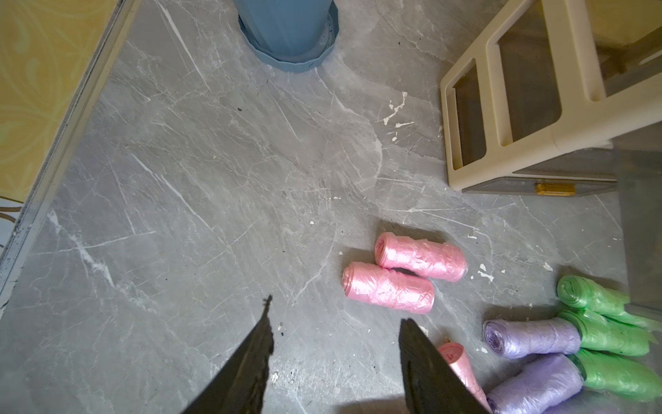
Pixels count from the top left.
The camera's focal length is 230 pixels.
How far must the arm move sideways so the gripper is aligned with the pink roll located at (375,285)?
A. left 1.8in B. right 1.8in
B. right 1.8in
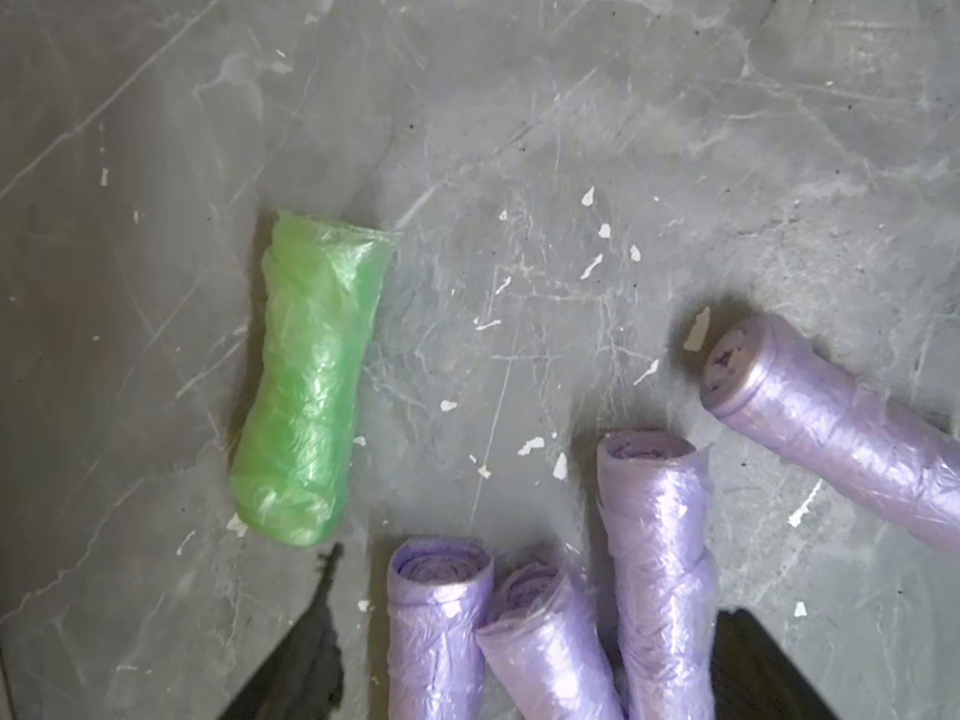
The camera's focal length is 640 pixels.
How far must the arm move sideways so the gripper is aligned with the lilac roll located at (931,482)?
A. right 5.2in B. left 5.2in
A. right 5.2in
